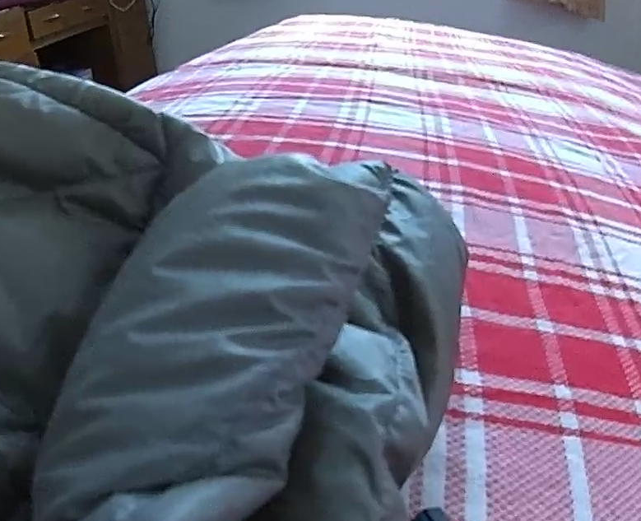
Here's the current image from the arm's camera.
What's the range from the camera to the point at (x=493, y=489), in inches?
around 5.8 inches
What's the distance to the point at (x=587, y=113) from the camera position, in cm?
around 55.4 centimeters
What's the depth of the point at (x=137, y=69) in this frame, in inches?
around 81.7 inches
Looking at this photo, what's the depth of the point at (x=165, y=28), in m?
around 2.154 meters
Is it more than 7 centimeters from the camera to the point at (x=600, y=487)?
yep
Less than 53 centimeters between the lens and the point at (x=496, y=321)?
yep
